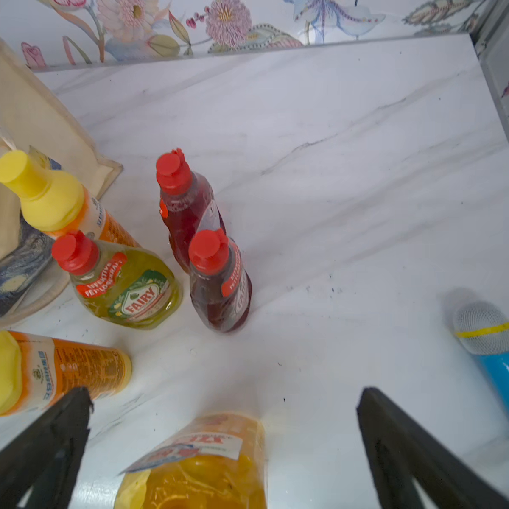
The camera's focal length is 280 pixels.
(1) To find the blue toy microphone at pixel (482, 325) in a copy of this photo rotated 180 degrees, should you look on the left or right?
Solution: Left.
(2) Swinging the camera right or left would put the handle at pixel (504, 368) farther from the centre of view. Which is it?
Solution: Left.
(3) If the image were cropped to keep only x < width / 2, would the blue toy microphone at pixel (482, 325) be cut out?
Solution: Yes.
